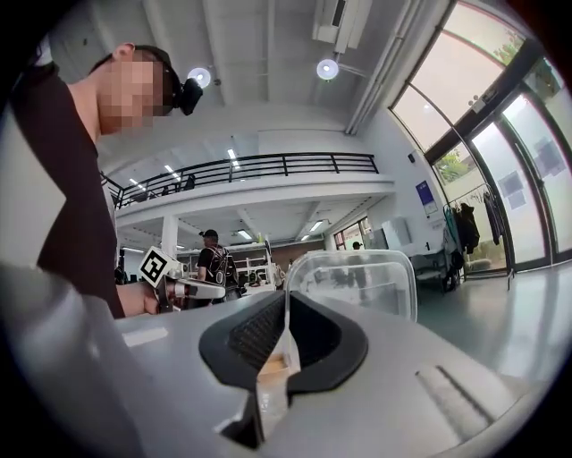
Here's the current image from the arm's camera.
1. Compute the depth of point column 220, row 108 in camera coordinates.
about 3.32 metres
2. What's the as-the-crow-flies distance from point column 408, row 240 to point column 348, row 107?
about 4.72 metres
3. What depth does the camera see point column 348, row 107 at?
about 3.64 metres
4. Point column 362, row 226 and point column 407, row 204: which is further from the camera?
point column 362, row 226
